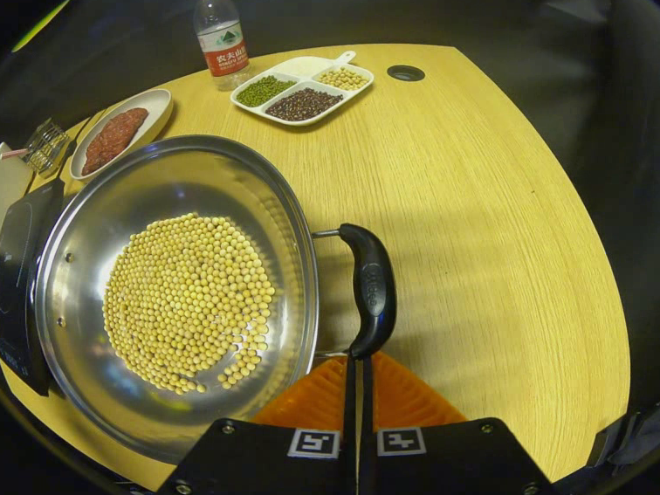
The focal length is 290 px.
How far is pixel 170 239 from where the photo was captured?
23.3 centimetres

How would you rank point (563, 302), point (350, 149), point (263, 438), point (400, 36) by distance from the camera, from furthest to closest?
point (400, 36), point (350, 149), point (563, 302), point (263, 438)

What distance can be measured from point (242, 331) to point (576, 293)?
0.285 meters

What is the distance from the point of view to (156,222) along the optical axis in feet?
0.790

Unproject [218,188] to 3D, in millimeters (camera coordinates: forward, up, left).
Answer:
(219, 56, 95)

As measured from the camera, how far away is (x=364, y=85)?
298 mm

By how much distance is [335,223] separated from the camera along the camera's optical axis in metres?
0.233

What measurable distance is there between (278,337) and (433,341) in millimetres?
111

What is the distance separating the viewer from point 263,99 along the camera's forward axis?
31.3cm

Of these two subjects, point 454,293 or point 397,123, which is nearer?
point 454,293

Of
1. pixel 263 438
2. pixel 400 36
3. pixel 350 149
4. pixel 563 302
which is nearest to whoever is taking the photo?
pixel 263 438

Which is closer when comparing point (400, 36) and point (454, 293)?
point (454, 293)

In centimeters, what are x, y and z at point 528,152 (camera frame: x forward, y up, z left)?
(24.7, 12.5, -22.8)

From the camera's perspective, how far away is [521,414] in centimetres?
13.9

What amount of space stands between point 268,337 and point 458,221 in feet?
0.612

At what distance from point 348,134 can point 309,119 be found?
47 mm

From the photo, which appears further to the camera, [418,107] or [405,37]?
[405,37]

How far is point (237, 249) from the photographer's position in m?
0.221

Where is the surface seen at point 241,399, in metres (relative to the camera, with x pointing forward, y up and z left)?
(0.164, -0.121, 0.065)

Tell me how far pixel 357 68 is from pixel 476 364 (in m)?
0.416

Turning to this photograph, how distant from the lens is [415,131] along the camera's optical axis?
0.273m

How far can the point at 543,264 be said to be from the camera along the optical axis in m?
0.191

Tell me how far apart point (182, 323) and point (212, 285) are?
46 mm
